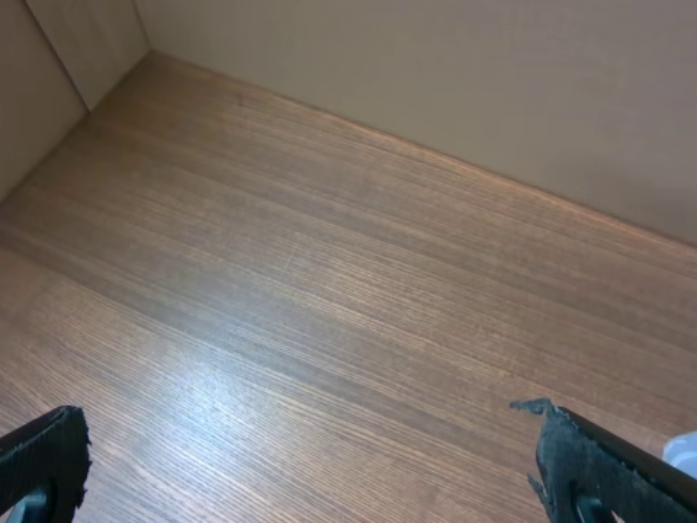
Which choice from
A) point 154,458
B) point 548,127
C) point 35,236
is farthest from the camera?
point 35,236

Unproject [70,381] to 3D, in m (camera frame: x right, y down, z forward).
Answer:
(-0.228, 0.098, 0.369)

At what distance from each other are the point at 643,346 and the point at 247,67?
17.98 inches

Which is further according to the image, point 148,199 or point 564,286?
point 148,199

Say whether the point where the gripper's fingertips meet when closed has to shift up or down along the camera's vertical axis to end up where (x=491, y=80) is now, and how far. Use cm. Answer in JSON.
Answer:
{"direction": "up", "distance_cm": 18.1}

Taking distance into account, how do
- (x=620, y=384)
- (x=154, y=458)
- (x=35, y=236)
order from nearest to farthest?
1. (x=154, y=458)
2. (x=620, y=384)
3. (x=35, y=236)

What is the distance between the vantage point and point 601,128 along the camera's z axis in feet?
1.253

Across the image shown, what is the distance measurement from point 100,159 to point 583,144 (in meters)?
0.460

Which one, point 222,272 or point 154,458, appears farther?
point 222,272

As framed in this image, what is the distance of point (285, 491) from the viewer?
1.097 feet

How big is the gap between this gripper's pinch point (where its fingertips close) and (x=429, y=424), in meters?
0.286

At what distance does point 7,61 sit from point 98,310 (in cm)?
23.9

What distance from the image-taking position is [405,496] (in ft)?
1.098

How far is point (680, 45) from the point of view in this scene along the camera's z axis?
0.311 m

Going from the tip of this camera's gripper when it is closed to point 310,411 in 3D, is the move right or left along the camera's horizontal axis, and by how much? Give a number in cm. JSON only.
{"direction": "left", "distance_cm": 2.3}

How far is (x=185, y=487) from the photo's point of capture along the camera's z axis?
0.334 meters

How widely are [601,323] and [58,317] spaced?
0.460 meters

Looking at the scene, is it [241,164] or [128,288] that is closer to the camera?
[128,288]

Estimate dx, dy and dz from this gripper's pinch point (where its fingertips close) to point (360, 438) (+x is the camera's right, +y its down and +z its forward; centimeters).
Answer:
(1.6, 9.8, 25.8)

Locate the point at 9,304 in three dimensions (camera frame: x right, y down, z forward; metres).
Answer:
(-0.304, 0.038, 0.400)

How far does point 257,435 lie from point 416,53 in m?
0.335

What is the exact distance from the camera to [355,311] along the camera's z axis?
15.74 inches

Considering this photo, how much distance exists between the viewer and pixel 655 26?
1.012 ft

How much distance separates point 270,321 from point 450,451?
0.563 feet

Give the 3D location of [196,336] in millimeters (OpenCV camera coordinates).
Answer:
(-128, 63, 388)

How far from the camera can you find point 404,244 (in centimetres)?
43.1

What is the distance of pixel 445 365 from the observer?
379mm
